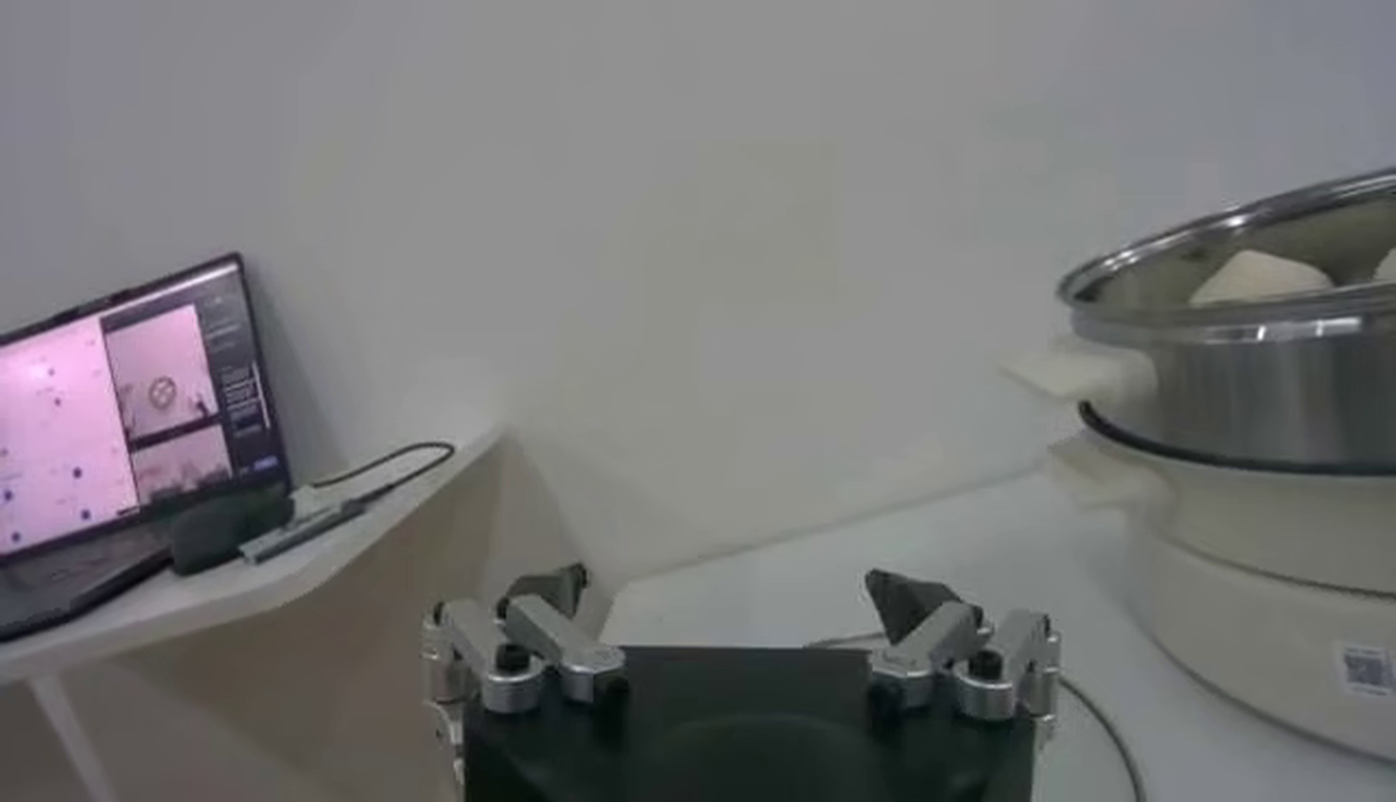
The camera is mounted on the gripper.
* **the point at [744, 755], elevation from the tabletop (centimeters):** 23.6
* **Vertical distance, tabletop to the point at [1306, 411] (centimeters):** 17.3
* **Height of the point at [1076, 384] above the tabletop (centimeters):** 18.7
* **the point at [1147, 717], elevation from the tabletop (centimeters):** 0.0
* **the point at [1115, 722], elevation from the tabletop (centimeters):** 0.0
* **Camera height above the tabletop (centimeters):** 31.0
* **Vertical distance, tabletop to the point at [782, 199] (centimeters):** 31.8
